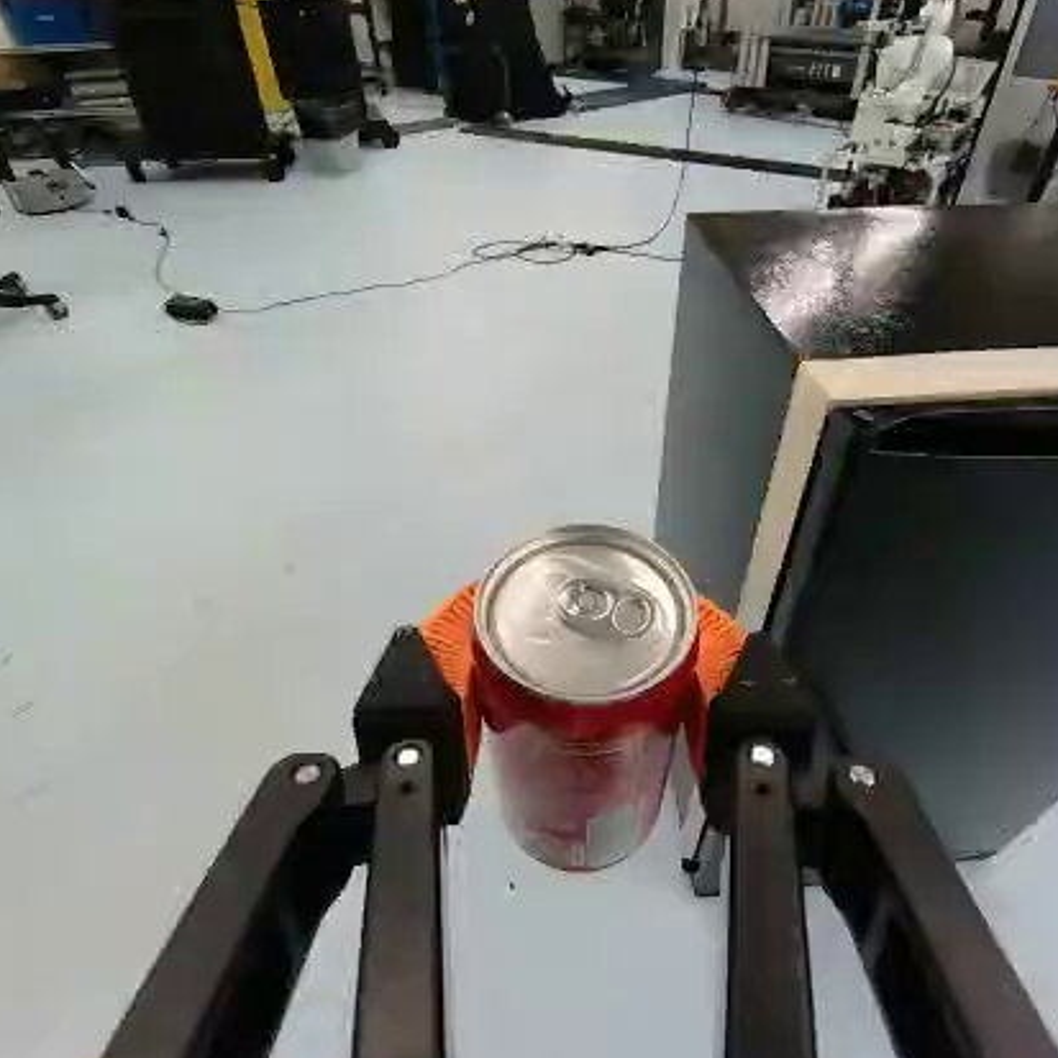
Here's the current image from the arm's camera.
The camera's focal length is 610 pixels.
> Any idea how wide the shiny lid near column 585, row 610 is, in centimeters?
roughly 6.0 centimeters
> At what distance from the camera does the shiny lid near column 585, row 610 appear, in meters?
roughly 0.169 meters
